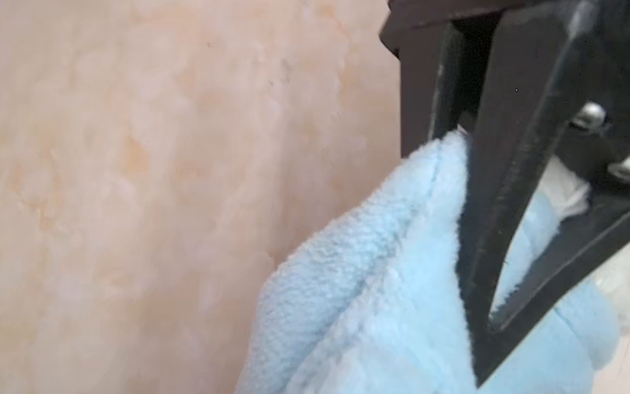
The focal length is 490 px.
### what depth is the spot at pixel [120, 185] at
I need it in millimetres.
430 millimetres.

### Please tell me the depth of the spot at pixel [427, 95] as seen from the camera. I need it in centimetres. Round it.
Estimated at 12 centimetres.

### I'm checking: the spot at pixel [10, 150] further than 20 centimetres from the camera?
yes

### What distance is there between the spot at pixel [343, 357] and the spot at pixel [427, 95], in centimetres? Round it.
Close to 7 centimetres.

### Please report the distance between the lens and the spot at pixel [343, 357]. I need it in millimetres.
I'd say 86 millimetres.

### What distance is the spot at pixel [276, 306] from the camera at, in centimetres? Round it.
11 centimetres.

